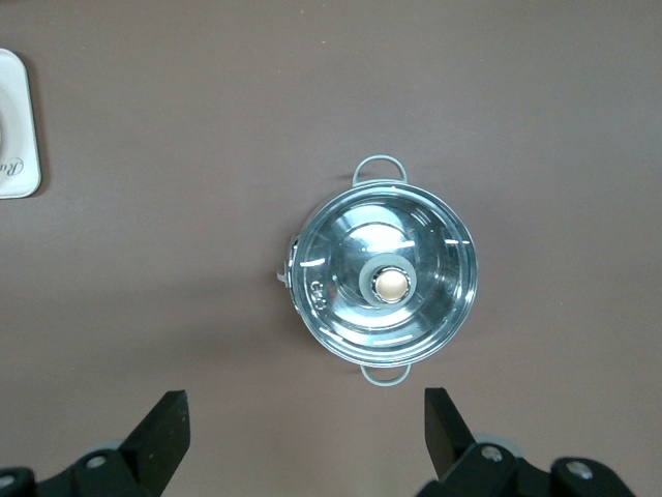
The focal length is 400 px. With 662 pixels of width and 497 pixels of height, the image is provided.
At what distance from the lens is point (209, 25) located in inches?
23.83

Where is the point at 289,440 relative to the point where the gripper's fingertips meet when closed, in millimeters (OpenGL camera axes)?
(-65, -262, -511)

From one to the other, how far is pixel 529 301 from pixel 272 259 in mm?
427

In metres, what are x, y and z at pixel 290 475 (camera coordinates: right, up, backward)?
(-0.075, -0.386, -0.681)

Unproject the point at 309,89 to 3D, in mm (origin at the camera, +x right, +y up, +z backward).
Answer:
(-37, 248, -617)

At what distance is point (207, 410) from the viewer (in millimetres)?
667

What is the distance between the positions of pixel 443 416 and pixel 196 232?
57.7 cm

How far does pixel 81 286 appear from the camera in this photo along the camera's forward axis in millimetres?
642

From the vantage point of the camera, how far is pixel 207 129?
2.036ft

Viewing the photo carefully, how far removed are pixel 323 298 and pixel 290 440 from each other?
10.93 inches

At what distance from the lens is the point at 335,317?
1.912 feet

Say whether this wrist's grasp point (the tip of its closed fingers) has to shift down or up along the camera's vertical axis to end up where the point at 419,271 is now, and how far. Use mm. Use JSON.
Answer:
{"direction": "up", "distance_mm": 27}

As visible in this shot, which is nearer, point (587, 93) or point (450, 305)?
point (450, 305)

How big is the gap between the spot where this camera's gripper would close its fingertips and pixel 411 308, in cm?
45.6

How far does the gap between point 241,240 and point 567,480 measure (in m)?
0.587

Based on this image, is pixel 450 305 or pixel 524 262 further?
pixel 524 262

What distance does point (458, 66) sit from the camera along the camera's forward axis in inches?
24.31

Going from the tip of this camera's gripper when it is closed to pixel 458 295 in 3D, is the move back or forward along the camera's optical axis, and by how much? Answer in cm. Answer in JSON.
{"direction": "forward", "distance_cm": 39.9}

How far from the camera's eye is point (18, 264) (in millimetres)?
637

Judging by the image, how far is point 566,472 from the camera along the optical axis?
0.095m

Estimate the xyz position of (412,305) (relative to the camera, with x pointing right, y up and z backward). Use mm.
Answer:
(118, -84, -600)

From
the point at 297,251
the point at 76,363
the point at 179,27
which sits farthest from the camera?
the point at 76,363

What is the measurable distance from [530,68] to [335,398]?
61.3cm

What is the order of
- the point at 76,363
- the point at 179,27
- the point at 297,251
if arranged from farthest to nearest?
the point at 76,363, the point at 179,27, the point at 297,251

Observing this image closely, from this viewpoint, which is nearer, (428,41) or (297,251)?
(297,251)

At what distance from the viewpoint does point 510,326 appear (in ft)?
2.169

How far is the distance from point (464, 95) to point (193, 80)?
0.421m
